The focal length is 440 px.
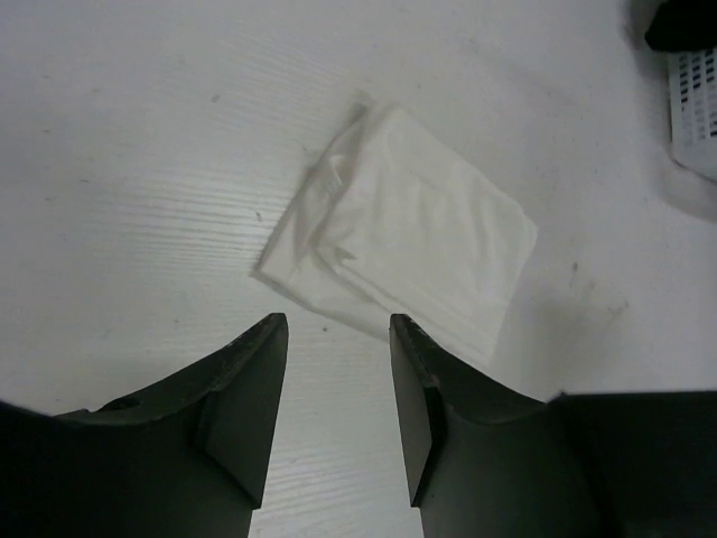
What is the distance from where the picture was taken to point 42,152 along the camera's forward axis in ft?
0.604

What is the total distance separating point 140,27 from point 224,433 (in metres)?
0.210

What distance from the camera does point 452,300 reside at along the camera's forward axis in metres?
0.307

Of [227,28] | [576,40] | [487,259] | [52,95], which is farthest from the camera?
[576,40]

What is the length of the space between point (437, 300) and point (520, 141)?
0.553ft

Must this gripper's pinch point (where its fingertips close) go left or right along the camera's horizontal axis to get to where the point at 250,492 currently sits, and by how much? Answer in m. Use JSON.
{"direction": "left", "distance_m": 0.019}

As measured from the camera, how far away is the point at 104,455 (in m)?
0.048

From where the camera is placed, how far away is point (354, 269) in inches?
10.46

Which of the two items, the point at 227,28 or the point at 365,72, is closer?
the point at 227,28

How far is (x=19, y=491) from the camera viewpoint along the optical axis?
38 millimetres

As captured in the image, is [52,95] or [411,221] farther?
[411,221]

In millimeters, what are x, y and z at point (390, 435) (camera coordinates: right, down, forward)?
(25, 100, 272)

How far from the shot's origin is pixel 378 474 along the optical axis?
0.265 metres

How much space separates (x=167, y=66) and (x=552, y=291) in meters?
0.332

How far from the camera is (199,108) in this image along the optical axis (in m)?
0.222

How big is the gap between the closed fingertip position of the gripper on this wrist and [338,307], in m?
0.109

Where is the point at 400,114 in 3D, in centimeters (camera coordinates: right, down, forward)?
(3.4, -10.7, 29.1)

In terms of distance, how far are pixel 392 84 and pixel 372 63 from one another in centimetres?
1.9

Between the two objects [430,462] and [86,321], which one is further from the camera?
[86,321]

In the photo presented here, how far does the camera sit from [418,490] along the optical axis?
0.098m

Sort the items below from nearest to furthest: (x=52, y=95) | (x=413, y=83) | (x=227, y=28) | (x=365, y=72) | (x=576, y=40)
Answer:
(x=52, y=95) < (x=227, y=28) < (x=365, y=72) < (x=413, y=83) < (x=576, y=40)

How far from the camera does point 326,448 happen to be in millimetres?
247

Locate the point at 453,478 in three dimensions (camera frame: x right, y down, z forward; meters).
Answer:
(0.016, 0.031, 0.066)

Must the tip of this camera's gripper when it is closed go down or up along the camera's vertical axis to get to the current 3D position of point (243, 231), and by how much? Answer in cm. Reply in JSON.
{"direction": "up", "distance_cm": 4.0}

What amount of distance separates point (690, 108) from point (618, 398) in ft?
2.095

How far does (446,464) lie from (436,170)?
26.2 centimetres

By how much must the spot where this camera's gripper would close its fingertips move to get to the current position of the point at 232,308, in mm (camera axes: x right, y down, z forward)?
(-56, 1, 74)
